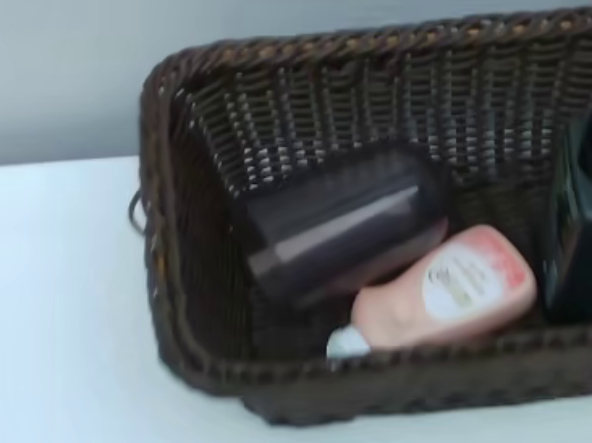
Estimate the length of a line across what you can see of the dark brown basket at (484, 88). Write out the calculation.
True size: about 19.5 cm
Opposite edges: (460, 20), (497, 403)
Apparent size = sqrt((497 - 460)^2 + (403 - 20)^2) = 385 px
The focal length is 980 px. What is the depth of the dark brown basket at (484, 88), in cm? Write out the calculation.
Distance from the camera = focal length * true size / apparent size = 980 * 19.5 / 385 = 49.6 cm
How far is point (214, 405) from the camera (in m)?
0.522
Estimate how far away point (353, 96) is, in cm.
51.6
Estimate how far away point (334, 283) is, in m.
0.498
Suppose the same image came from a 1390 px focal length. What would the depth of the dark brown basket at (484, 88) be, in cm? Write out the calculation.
Distance from the camera = focal length * true size / apparent size = 1390 * 19.5 / 385 = 70.4 cm
